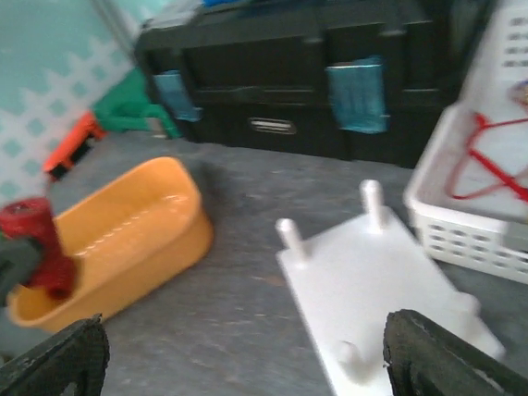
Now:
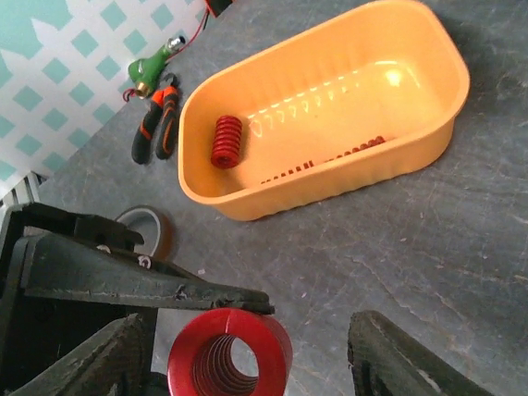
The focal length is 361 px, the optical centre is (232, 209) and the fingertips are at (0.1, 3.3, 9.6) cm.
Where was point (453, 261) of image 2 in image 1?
[223, 318]
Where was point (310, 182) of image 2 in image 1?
[117, 285]
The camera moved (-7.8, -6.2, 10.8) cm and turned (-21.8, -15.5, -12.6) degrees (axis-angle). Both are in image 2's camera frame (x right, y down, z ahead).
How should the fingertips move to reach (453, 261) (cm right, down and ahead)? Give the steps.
Match in image 1: (223, 318)
Lens distortion: small
Without the rotation = (223, 318) rotated by (21.8, 15.5, 12.6) degrees = (313, 185)
Shift in x = 313 − 453 = -140 px
Pixels from centre = 313 − 232 = 81 px
Depth = (focal length × move right − pixels from centre × move ahead) ÷ shift = (361 × (-7.8) − 81 × 10.8) ÷ (-140) = (-2815.8 − 874.8) ÷ (-140) = -3690.6 ÷ (-140) = 26.4 cm
Right of the camera ≈ 16.4 cm
Down from the camera ≈ 3.9 cm
Offset = (right, down, depth) − fingertips = (16.4, 3.9, 26.4) − (0.1, 3.3, 9.6) = (16.3, 0.6, 16.8) cm
Between the fingers? no
